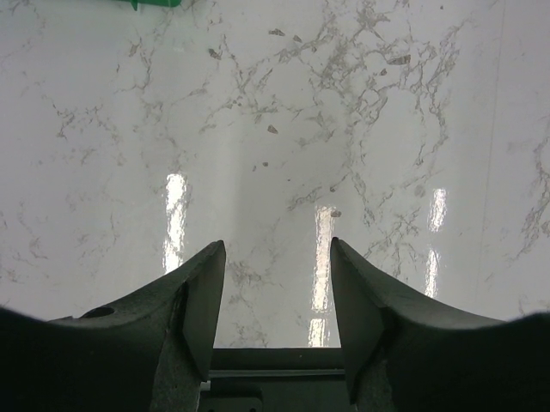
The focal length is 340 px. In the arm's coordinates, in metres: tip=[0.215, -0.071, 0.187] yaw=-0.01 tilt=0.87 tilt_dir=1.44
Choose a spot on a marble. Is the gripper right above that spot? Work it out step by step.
Marble: at (273, 128)
Where the gripper would land: (250, 223)
Offset right in the image: about 0.022 m
Offset up in the image: about 0.092 m
Image right, in the arm's axes = (cos(yaw), sin(yaw)) = (cos(-0.01), sin(-0.01)) = (1.000, -0.010)
Image up, in the arm's axes = (-sin(yaw), cos(yaw)) = (0.010, 1.000)
Move = offset right * image right + offset up * image up = 0.022 * (1.000, -0.010) + 0.092 * (0.010, 1.000) = (0.023, 0.092) m
Target = tip + move = (0.215, -0.071) + (0.023, 0.092) = (0.238, 0.021) m
Distance to move = sqrt(0.023^2 + 0.092^2) = 0.095 m
Lined up (within 0.02 m)? 0.095 >= 0.02, so no
